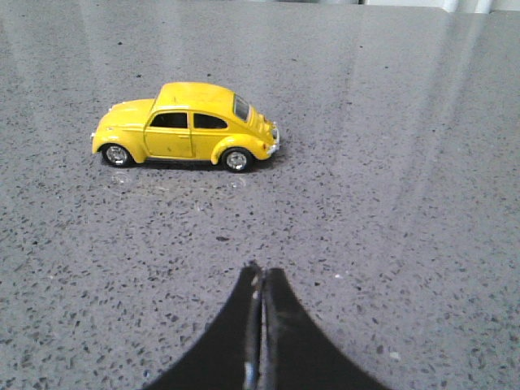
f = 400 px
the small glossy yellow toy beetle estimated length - 10.5 centimeters
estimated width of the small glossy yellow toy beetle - 4.5 centimeters
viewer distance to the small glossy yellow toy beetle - 22.0 centimeters
